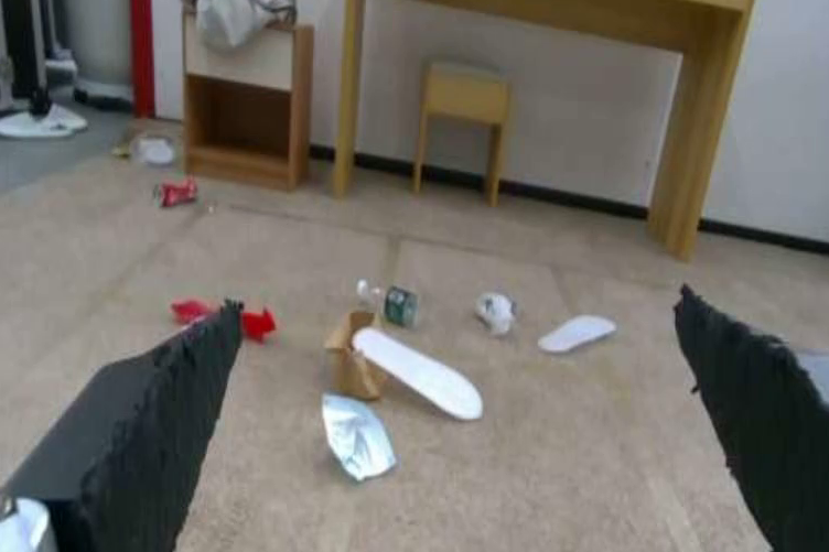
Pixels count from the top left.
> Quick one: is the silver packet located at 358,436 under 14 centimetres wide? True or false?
true
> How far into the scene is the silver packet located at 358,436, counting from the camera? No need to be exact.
About 89 centimetres from the camera.
